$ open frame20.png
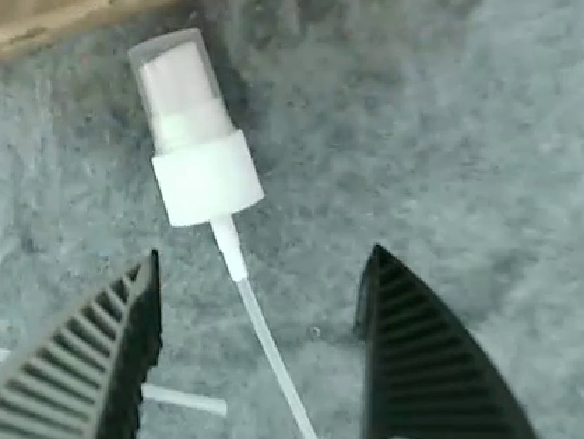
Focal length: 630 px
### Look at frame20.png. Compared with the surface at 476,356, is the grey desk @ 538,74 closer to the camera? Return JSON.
{"value": false}

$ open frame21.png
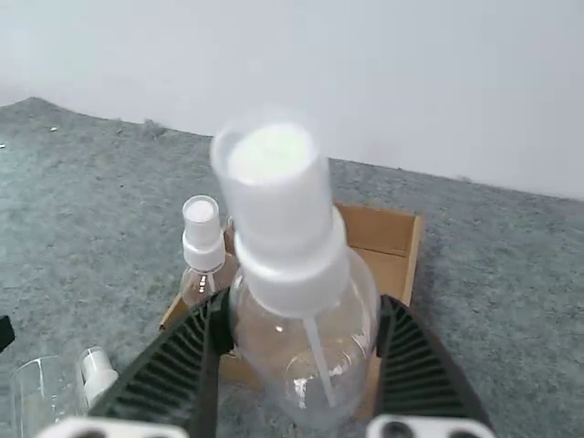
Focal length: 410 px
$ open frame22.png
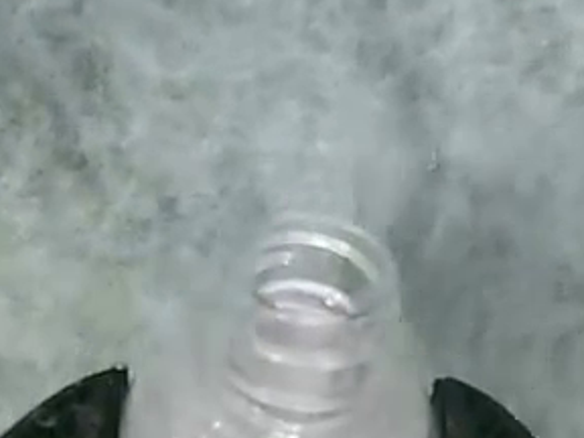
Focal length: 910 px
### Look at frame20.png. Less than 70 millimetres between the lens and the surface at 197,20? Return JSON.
{"value": false}

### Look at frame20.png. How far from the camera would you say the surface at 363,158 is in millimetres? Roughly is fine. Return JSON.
{"value_mm": 154}

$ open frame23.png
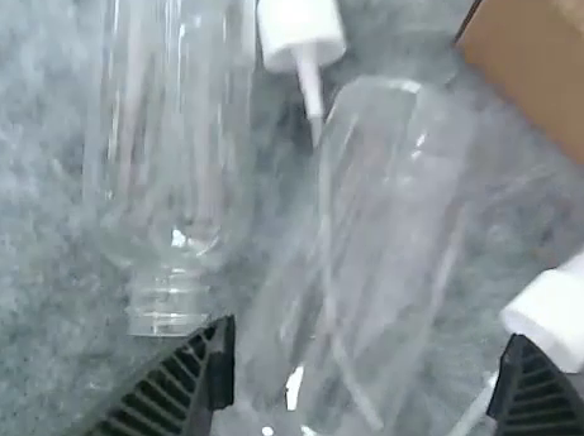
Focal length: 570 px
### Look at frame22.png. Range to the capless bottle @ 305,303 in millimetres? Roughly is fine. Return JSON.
{"value_mm": 127}

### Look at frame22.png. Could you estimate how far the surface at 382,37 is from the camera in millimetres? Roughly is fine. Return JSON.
{"value_mm": 114}

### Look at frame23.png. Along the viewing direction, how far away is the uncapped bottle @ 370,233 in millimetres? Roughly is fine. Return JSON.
{"value_mm": 182}

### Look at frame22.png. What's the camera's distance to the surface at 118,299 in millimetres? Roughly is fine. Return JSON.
{"value_mm": 145}

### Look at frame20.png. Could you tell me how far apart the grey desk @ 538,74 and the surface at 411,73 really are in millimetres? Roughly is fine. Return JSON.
{"value_mm": 30}

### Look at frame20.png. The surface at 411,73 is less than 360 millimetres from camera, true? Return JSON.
{"value": true}

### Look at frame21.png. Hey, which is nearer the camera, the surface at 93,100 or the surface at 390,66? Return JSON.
{"value": "surface at 390,66"}

